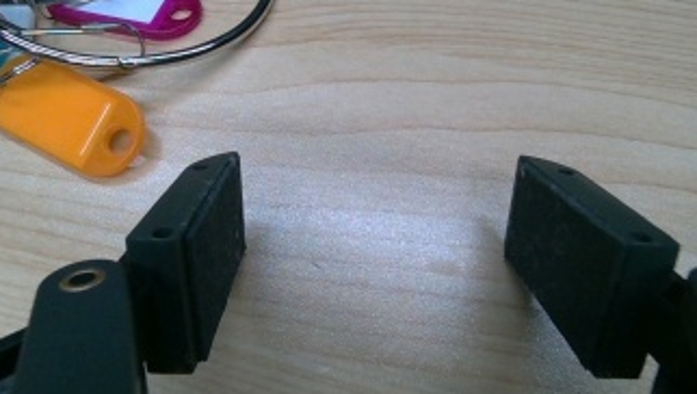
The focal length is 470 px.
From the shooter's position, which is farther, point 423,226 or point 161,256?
point 423,226

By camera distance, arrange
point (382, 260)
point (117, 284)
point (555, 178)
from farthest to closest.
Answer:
point (382, 260) > point (555, 178) > point (117, 284)

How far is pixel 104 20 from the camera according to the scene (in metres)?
0.133

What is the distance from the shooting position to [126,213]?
0.111 metres

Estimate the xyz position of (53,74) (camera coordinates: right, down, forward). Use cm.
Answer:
(-7.7, -3.2, 11.8)

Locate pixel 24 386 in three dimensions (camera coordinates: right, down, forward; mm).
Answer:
(-32, 19, 46)

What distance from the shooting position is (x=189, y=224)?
6.8 centimetres

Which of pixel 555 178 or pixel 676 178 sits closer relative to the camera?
pixel 555 178

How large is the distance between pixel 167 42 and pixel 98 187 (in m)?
0.048

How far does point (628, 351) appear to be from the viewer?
7.1 cm

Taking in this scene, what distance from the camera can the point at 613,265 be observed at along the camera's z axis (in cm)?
6.7

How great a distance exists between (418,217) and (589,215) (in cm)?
4.7

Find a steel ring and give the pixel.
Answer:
(237, 11)

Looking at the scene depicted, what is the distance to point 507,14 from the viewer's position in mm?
143

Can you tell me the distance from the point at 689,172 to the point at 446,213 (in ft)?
0.215

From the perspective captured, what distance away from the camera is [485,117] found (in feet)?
0.416

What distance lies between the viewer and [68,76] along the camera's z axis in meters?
0.118

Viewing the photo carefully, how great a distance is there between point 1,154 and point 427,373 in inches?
4.57
